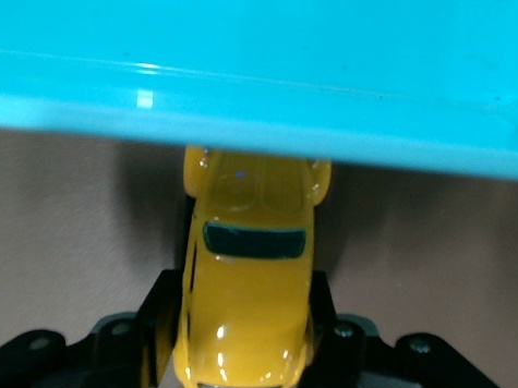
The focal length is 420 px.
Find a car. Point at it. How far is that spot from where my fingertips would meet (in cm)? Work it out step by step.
Where the fingertips would meet: pixel (245, 294), depth ≈ 16.4 cm
Car: pixel (244, 340), depth ≈ 12.3 cm
Forward = object depth - fingertip depth = 12.3 - 16.4 = -4.1 cm
Right of the fingertips ≈ 0.2 cm
Down from the fingertips ≈ -0.1 cm
Straight-line distance = √(forward² + right² + down²) = √((-4.1)² + 0.2² + (-0.1)²) = 4.1 cm
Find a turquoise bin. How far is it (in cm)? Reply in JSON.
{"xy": [395, 22], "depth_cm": 15.8}
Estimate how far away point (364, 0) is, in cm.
15.6
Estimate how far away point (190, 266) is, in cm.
12.7
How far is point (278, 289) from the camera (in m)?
0.124
